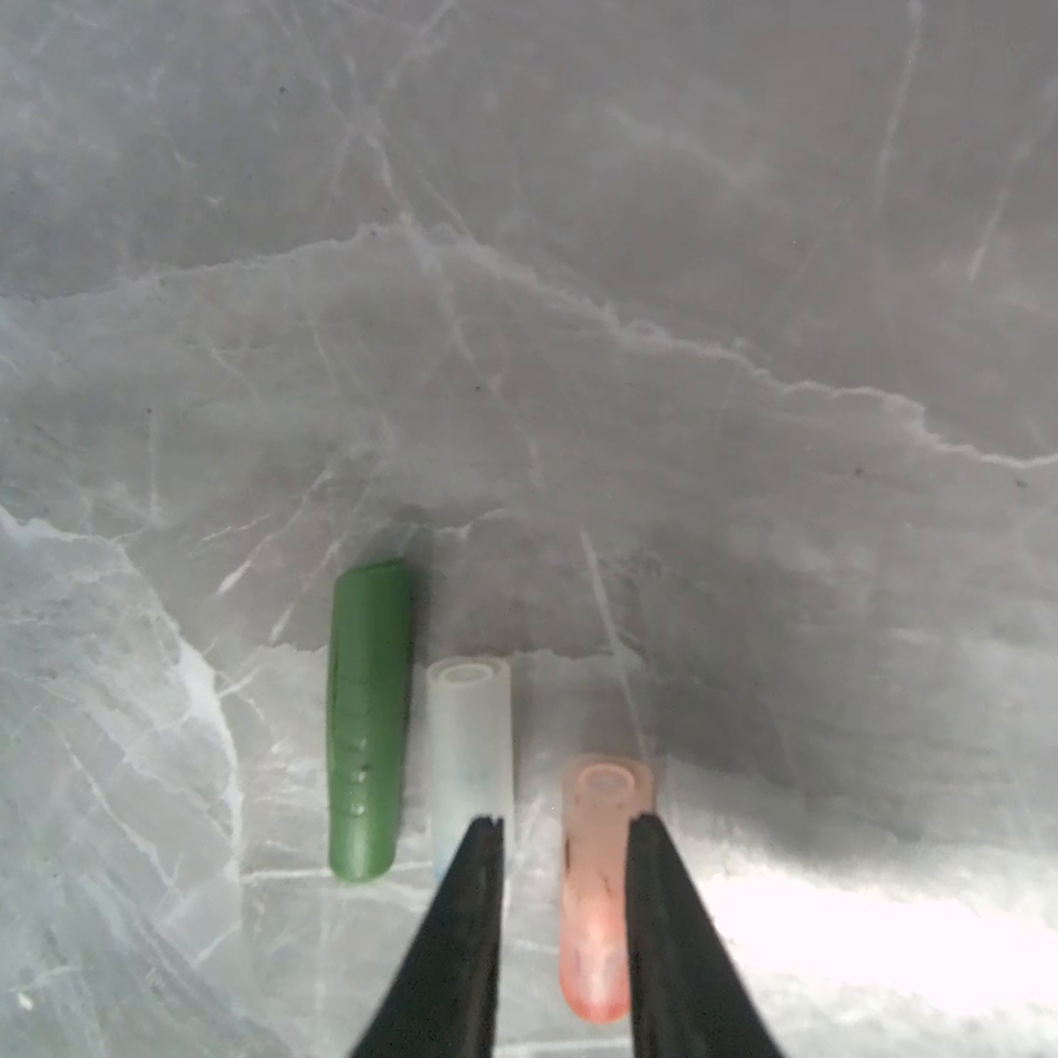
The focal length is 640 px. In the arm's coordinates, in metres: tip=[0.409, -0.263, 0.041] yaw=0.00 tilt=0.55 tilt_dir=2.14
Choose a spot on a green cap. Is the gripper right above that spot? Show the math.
Green cap: pixel (367, 722)
Going straight down, the gripper lands at: (593, 804)
Gap right in the picture ≈ -0.043 m
Gap up in the picture ≈ 0.010 m
Picture right, in the arm's axes = (cos(yaw), sin(yaw)) = (cos(0.00), sin(0.00)) = (1.000, 0.000)
Picture up, in the arm's axes = (-sin(yaw), cos(yaw)) = (0.000, 1.000)
Move = gap right × picture right + gap up × picture up = -0.043 × (1.000, 0.000) + 0.010 × (0.000, 1.000) = (-0.043, 0.010) m
Target = tip + move = (0.409, -0.263) + (-0.043, 0.010) = (0.366, -0.253) m
Length of the move = √((-0.043)² + 0.010²) = 0.044 m
Lined up (within 0.02 m)? 0.044 ≥ 0.02, so no
